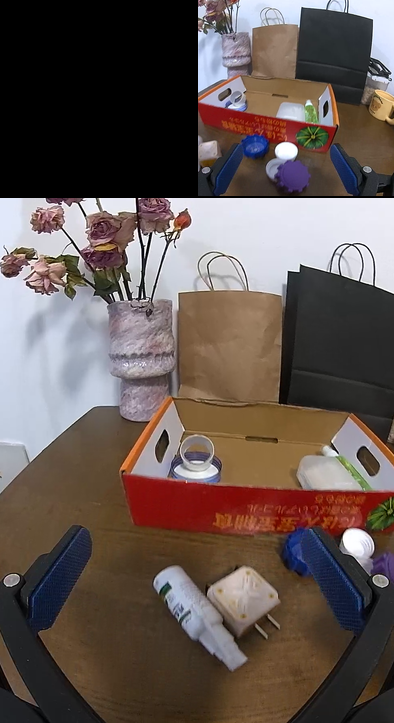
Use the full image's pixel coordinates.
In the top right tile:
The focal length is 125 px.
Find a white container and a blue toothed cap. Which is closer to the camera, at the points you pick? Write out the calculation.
White container: pixel (291, 111), depth ~ 28.3 cm
Blue toothed cap: pixel (255, 146), depth ~ 22.1 cm
Comparison: 22.1 < 28.3
Closer to the camera: blue toothed cap
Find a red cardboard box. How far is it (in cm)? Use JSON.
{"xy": [268, 126], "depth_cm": 22.0}
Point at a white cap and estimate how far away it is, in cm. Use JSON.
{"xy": [286, 151], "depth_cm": 21.2}
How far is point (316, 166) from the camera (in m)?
0.201
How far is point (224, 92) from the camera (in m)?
0.352
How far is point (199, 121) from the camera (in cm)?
29.0
